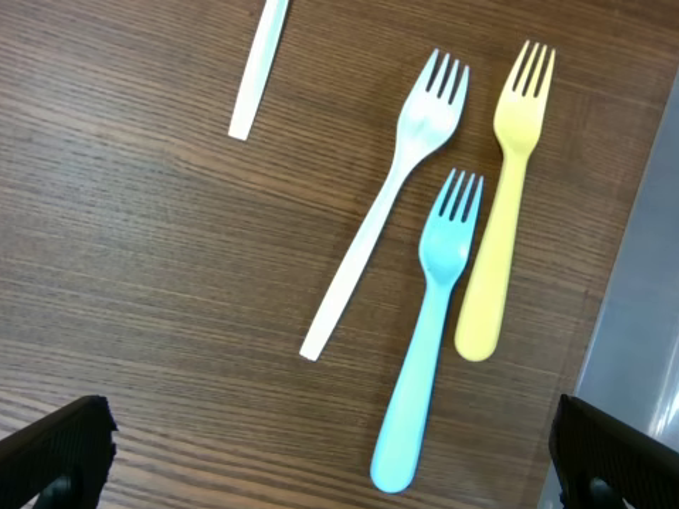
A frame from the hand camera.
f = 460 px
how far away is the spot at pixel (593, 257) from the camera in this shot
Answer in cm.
24.4 centimeters.

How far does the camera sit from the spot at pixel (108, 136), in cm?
21.3 centimeters.

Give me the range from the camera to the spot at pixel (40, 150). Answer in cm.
20.9 centimeters.

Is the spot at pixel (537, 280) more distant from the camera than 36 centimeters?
No.

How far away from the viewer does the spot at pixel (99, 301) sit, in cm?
21.1 centimeters.

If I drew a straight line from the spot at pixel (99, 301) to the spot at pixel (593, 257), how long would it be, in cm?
24.9 centimeters.

